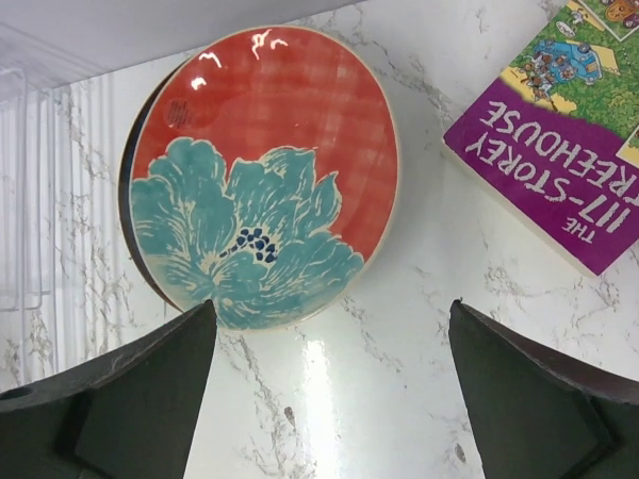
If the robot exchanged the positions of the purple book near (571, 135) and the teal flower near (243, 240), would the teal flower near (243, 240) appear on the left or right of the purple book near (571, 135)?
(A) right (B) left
A
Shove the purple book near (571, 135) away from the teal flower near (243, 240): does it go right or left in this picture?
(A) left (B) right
B
